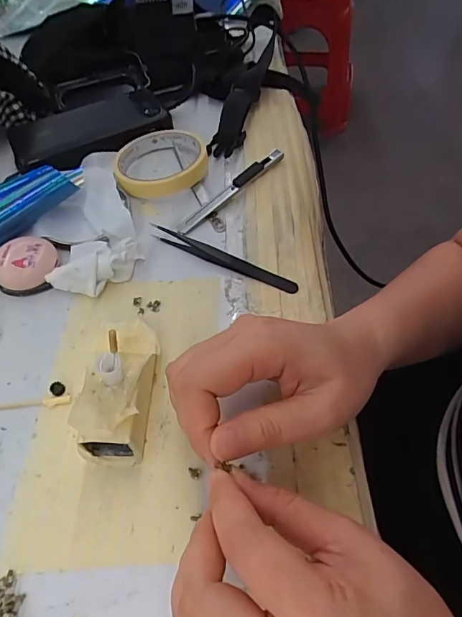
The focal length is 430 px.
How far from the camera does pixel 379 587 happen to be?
15.9 centimetres

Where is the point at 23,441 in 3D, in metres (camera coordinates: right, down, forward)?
(-0.130, 0.083, 0.269)

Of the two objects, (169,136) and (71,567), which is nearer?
(71,567)

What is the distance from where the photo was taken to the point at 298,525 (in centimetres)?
18.2

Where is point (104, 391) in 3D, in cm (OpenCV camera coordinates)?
(-7.3, 4.8, 24.8)

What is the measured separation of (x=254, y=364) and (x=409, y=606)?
0.108 metres

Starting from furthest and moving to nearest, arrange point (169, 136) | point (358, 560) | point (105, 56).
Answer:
1. point (105, 56)
2. point (169, 136)
3. point (358, 560)

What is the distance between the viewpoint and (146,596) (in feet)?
0.712

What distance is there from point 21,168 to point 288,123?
0.911ft

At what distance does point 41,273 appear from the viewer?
329mm

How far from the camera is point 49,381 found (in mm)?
290

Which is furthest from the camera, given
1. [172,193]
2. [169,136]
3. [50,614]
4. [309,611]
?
[169,136]

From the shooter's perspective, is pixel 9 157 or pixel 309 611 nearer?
pixel 309 611

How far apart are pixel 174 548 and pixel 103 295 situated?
0.608 ft

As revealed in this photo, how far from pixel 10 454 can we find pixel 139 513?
0.091 metres

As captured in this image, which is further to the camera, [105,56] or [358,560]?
[105,56]

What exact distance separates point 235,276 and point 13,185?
0.192 meters

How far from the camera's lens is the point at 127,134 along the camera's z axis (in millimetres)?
430

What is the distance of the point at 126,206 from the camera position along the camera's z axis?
1.277 ft

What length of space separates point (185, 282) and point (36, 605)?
0.220m

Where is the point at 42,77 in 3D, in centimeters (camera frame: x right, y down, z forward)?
(-21.0, -25.8, 48.4)

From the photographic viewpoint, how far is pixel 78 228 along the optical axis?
0.378 metres

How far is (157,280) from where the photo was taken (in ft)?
1.126
